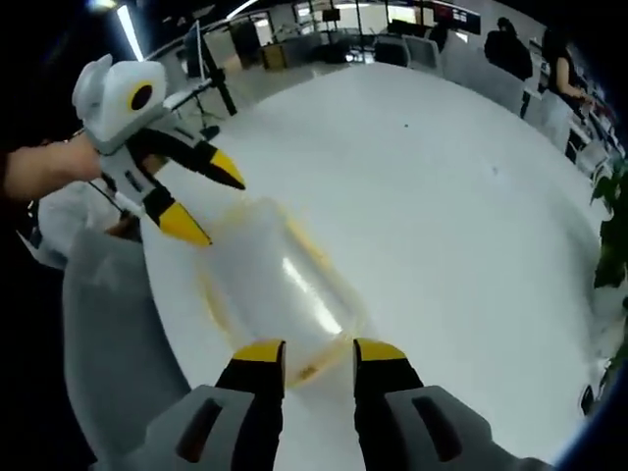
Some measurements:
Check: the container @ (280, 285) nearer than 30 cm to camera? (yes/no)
yes
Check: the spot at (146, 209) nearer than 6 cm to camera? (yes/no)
no
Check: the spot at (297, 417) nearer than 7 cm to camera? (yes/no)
no
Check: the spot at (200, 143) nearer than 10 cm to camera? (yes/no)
no
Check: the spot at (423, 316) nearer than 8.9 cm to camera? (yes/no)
no
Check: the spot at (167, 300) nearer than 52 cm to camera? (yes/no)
yes
